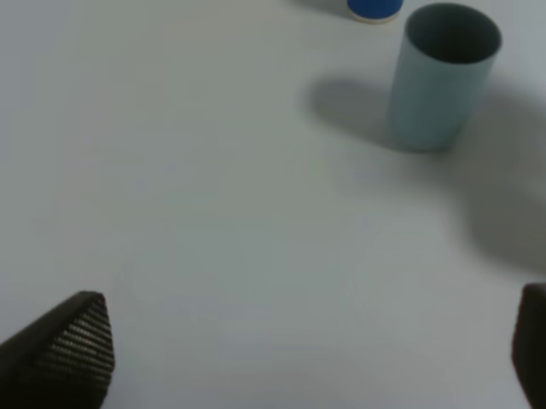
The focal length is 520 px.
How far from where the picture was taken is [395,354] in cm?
34.9

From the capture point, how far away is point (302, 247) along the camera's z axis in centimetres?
39.1

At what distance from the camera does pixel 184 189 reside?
1.373ft

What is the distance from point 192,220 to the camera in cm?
40.3

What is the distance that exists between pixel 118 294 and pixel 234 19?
30.7 centimetres

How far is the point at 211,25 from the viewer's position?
526mm

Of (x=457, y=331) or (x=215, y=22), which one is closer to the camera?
(x=457, y=331)

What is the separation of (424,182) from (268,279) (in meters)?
0.153

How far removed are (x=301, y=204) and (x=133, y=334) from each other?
6.19 inches

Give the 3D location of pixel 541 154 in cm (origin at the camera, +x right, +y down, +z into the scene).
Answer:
(22.6, -3.9, 43.9)

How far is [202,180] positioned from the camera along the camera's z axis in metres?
0.423

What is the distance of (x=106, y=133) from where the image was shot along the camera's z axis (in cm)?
44.9

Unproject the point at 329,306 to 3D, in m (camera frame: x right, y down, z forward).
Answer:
(0.041, 0.074, 0.366)

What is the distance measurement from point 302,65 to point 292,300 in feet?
0.780

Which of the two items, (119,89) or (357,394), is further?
(119,89)

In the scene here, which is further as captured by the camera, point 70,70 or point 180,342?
point 70,70

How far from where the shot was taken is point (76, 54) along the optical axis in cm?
50.2

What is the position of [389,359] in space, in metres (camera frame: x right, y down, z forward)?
(0.078, 0.105, 0.347)

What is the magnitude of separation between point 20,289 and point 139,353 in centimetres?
10.1

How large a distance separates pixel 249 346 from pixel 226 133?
0.187 metres

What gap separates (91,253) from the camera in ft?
1.274
